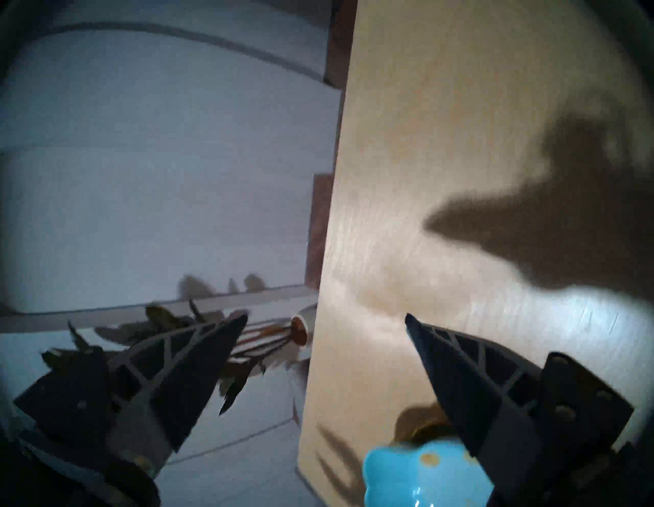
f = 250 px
### Is the spot at (499, 61) further back in the scene than the blue dish at pixel (424, 474)? Return a boolean.
False

### Is the spot at (359, 136) further back in the scene than the spot at (337, 108)? Return a boolean.
False

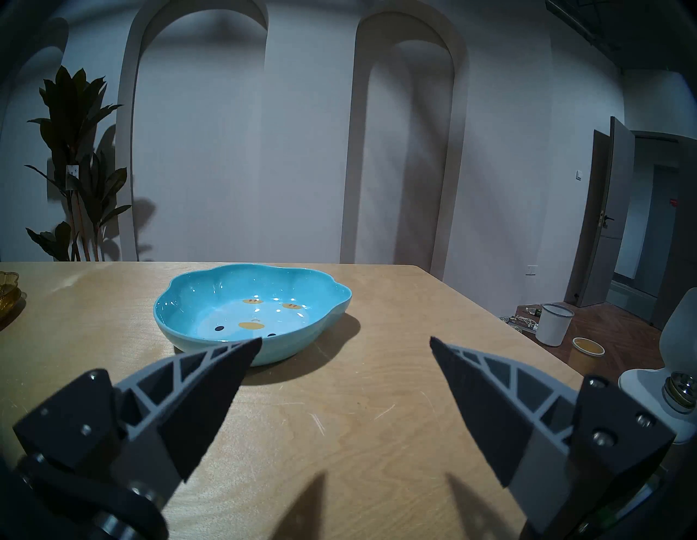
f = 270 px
### Is the spot at (489, 70) further back in the scene than the light-blue lobed dish at pixel (249, 308)? Return a boolean.
True

### Is the spot at (605, 294) further back in the scene than the spot at (176, 94)? Return a boolean.
True

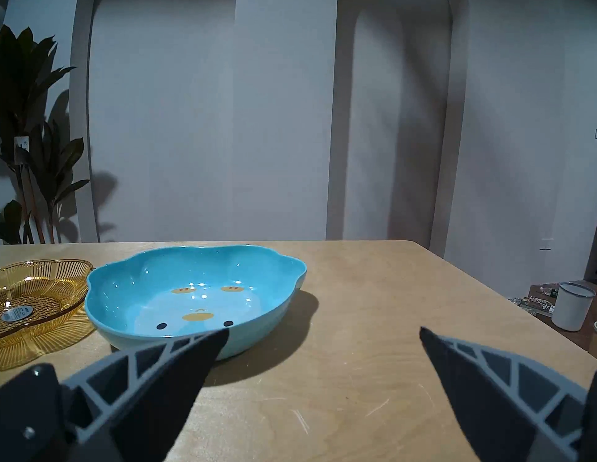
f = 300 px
### Is the spot at (509, 442) further back in the scene than the spot at (208, 239)? Return a boolean.
False

### Is the light-blue lobed dish at pixel (193, 303) further back in the scene than the spot at (316, 79)? Return a boolean.
False

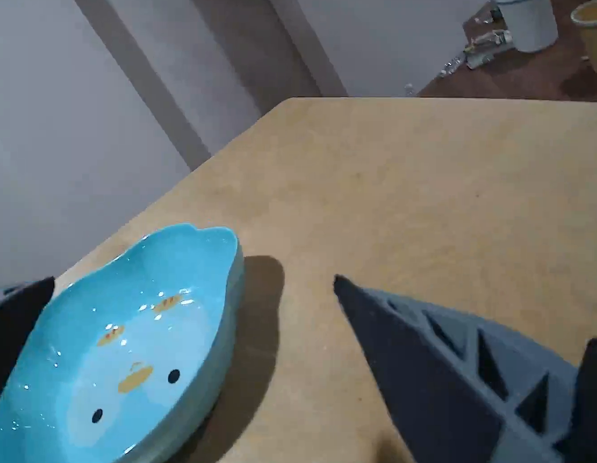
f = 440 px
### Is the spot at (454, 227) further back in the scene than the spot at (416, 136)? Return a boolean.
False

### Is the blue dish at pixel (120, 392) further back in the scene than the spot at (208, 19)? Return a boolean.
False

